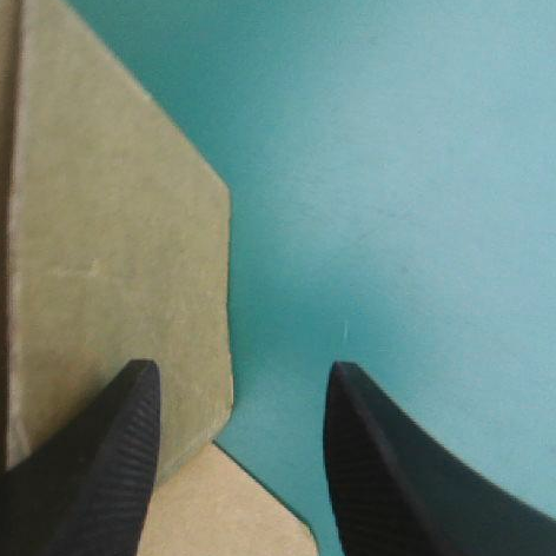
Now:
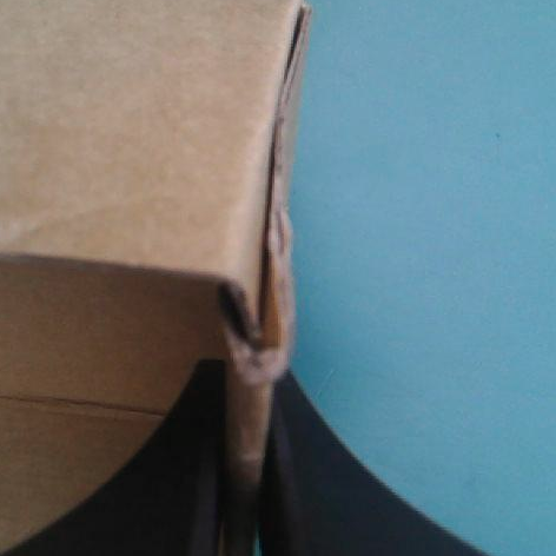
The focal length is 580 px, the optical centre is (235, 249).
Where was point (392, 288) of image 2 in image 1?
[499, 249]
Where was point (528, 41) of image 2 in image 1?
out of view
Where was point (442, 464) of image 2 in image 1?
[515, 433]
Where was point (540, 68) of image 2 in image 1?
out of view
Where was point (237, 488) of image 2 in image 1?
moved
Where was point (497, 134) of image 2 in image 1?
out of view
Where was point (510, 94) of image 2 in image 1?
out of view
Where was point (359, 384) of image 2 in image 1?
[445, 338]
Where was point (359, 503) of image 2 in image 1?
on the gripper
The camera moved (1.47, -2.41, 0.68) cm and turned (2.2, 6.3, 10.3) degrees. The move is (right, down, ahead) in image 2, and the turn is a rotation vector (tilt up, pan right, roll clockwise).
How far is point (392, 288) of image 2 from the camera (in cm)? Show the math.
In image 1: (499, 249)
Lens distortion: small
With the camera's turn undone = (499, 249) rotated by (-2.2, -6.3, -10.3) degrees = (423, 231)
Shift in y = 231 - 288 = -57 px
Pixels from centre = 231 - 249 = -18 px
Depth = (focal length · move down - pixels from centre · move ahead) / shift = (580 · (-2.41) - (-18) · 0.68) / (-57) = (-1397.8 - (-12.24)) / (-57) = -1385.56 / (-57) = 24.3 cm
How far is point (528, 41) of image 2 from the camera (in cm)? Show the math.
In image 1: out of view, so can't triangulate
Estimated depth ≈ 25.3 cm
